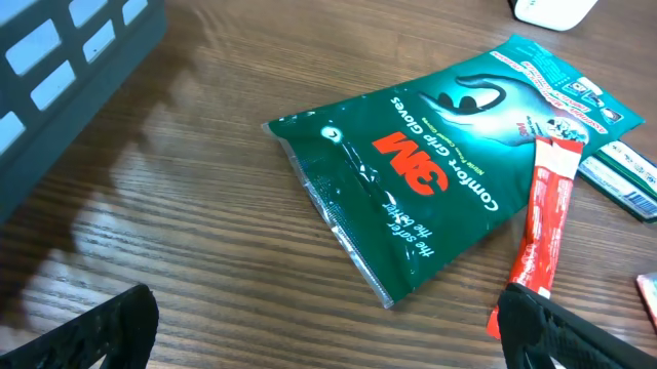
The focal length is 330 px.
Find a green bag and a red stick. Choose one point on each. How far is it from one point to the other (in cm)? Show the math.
Green bag: at (441, 163), depth ≈ 23.0 cm
Red stick: at (543, 221), depth ≈ 21.4 cm
Gap across the image ≈ 7.2 cm
Depth gap = 23.0 − 21.4 = 1.6 cm
Distance = √(gap across the image² + depth gap²) = √(7.2² + 1.6²) = 7.4 cm
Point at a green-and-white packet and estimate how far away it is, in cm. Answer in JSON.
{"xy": [626, 175], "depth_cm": 26.2}
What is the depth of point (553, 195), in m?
0.221
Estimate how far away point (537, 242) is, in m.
0.208
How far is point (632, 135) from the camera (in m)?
0.334
